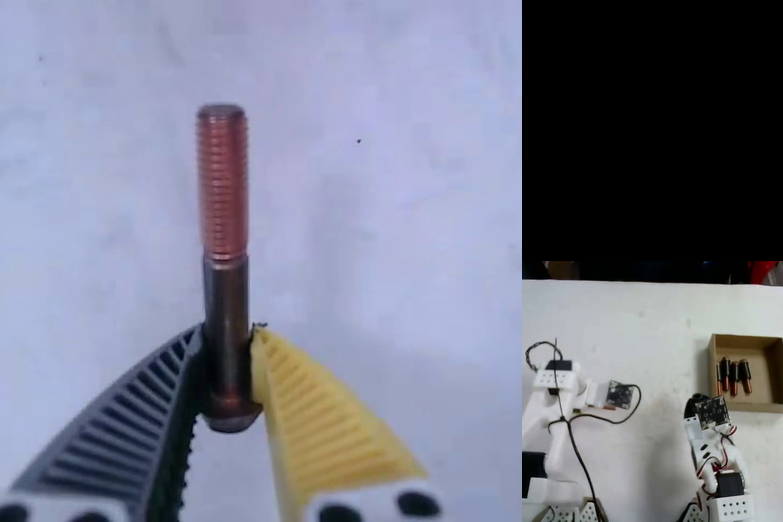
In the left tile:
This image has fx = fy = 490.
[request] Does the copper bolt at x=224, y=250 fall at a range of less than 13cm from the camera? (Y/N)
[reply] Y
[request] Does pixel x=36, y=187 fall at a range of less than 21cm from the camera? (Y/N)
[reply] Y
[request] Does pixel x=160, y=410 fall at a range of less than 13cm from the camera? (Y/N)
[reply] Y
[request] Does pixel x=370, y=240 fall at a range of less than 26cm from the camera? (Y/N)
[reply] Y
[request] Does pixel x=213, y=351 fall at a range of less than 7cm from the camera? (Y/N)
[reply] N
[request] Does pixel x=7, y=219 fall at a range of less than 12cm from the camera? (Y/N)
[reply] N
